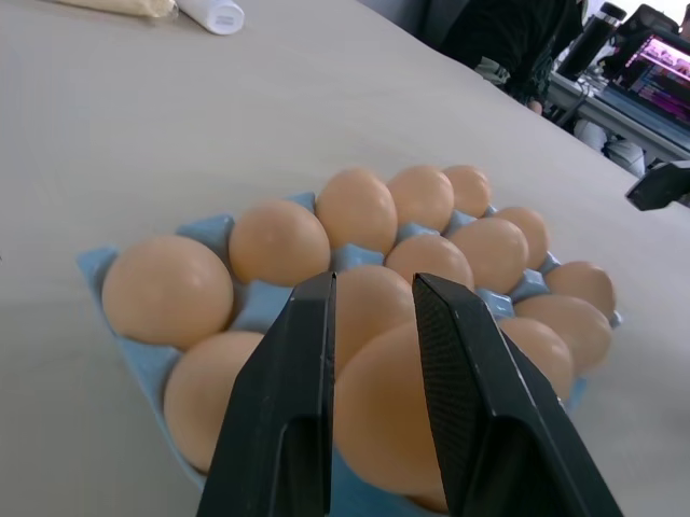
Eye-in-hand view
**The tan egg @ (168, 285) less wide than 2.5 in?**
Yep.

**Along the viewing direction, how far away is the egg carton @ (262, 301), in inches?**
Estimated at 5.8 in.

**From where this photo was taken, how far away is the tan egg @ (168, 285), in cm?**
12.9 cm or so.

